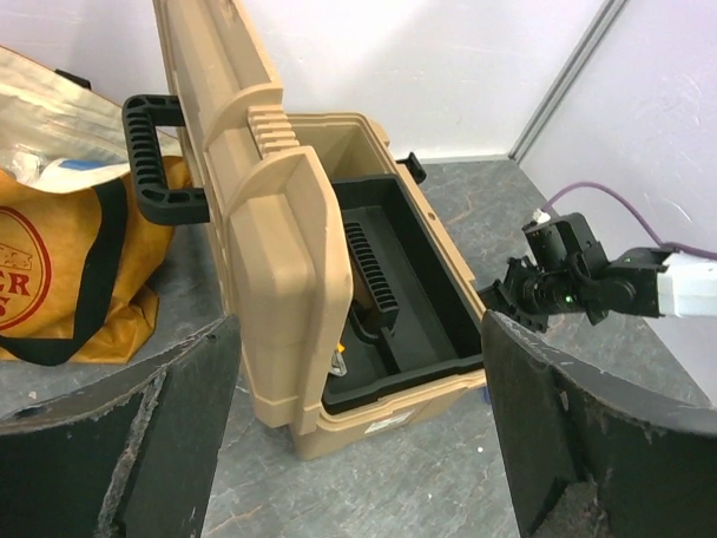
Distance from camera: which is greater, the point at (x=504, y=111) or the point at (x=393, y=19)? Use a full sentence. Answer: Between the point at (x=393, y=19) and the point at (x=504, y=111), the one that lies farther from the camera is the point at (x=504, y=111).
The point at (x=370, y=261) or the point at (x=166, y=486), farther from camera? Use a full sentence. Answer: Of the point at (x=370, y=261) and the point at (x=166, y=486), the camera is farther from the point at (x=370, y=261).
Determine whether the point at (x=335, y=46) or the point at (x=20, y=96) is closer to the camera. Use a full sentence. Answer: Between the point at (x=20, y=96) and the point at (x=335, y=46), the nearer to the camera turns out to be the point at (x=20, y=96).
